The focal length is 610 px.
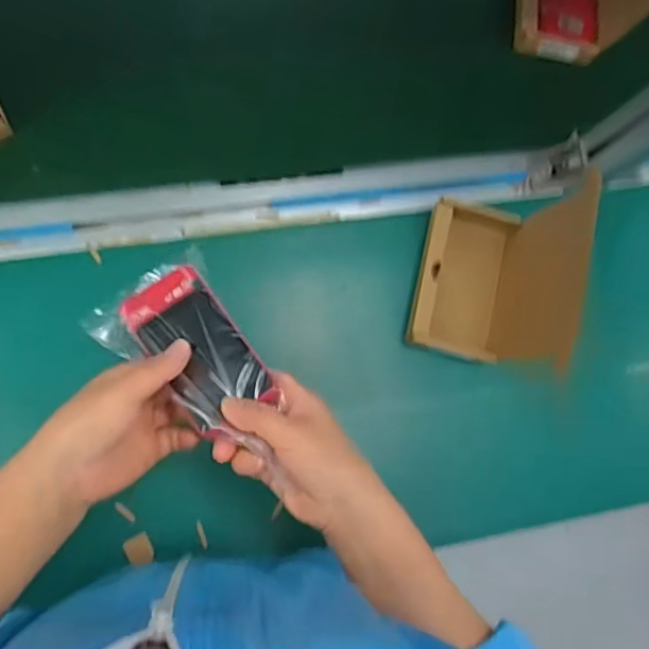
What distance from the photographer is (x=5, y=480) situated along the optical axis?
1.100 feet

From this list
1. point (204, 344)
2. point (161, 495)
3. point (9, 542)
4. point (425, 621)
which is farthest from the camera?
point (161, 495)

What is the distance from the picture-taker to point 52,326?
1.617 ft

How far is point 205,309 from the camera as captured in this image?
1.402 feet

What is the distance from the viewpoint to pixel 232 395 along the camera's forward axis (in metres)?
0.406

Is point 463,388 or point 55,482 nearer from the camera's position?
point 55,482

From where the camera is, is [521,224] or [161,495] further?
[521,224]

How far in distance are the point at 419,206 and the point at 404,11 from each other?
28.7cm

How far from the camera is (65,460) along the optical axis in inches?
13.68

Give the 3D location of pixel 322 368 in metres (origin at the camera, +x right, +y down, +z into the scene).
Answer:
(-0.002, 0.040, 0.552)

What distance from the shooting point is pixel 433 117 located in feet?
2.386

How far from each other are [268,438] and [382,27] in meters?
0.543

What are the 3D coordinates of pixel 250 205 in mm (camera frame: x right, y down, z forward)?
(-67, -106, 546)

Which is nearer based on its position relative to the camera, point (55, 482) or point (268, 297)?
point (55, 482)

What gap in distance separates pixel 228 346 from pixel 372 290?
0.608 ft

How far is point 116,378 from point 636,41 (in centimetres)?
53.5

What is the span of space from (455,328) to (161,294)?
257 millimetres

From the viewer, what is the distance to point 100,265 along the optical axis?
1.670ft

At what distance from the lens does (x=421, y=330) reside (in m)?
0.520

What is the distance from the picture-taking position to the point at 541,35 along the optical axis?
23.58 inches

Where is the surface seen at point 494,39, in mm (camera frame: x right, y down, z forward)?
(183, -306, 666)

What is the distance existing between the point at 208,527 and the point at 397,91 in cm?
53.8

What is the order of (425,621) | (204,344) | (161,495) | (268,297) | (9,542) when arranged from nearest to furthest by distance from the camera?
(9,542) → (425,621) → (204,344) → (161,495) → (268,297)
